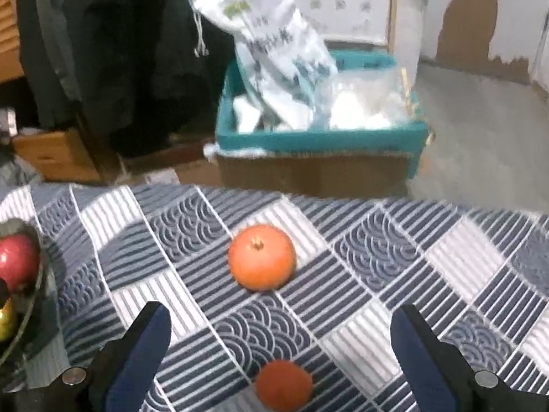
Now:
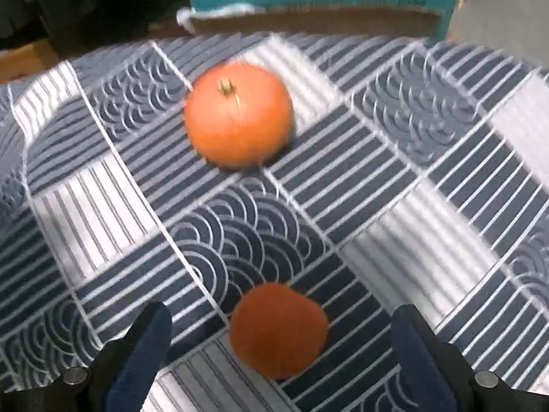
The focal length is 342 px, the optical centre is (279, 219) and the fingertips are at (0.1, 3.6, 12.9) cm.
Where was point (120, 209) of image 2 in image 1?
[178, 309]
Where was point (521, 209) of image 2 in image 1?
[444, 314]
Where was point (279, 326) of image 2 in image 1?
[285, 382]
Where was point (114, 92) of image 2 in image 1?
[170, 223]
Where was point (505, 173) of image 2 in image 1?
[434, 291]
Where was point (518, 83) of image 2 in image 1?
[451, 227]
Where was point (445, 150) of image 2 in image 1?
[392, 279]
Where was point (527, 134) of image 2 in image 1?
[454, 263]
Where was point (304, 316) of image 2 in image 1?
[300, 377]
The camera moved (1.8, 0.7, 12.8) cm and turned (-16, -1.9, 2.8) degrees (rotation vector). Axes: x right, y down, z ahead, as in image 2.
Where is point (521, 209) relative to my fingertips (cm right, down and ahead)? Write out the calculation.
In image 1: (444, 314)
Lens distortion: too large to triangulate
Depth ≈ 18.3 cm
Right of the camera ≈ 15.9 cm
Down from the camera ≈ -0.7 cm
Offset = (right, down, depth) - fingertips = (15.9, -0.7, 18.3) - (0.1, 3.6, 12.9) = (15.8, -4.3, 5.4) cm
Would closing now pinch that exact spot? no
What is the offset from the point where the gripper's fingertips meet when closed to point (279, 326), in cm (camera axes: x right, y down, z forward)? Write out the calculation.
In image 1: (285, 382)
Lens distortion: too large to triangulate
Depth ≈ 14.1 cm
Right of the camera = (x - centre x) * depth / focal length = (279 - 279) * 14.1 / 342 = 0.0 cm
Down from the camera = (y - centre y) * depth / focal length = (326 - 219) * 14.1 / 342 = 4.4 cm
Offset = (right, down, depth) - fingertips = (0.0, 4.4, 14.1) - (0.1, 3.6, 12.9) = (-0.1, 0.8, 1.2) cm
Would closing now pinch that exact spot? maybe
